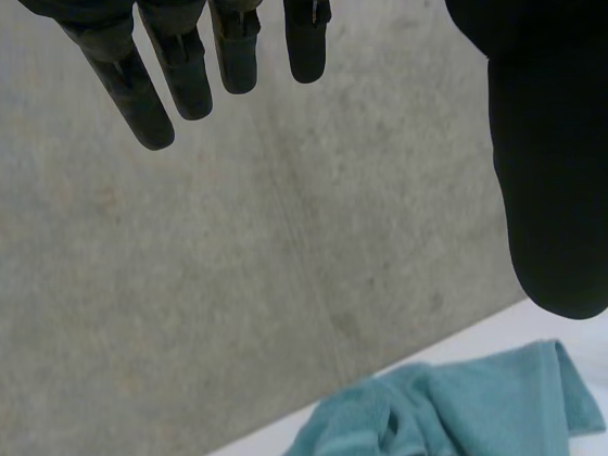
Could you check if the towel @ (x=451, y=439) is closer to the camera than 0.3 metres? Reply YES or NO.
NO.
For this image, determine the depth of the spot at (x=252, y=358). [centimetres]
66.6 centimetres.
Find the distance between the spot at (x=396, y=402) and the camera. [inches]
18.5 inches.
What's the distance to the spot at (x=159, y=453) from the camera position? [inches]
24.4 inches.
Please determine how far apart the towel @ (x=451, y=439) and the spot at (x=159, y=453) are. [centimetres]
42.8 centimetres.
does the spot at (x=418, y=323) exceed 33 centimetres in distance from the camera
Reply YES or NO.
YES.
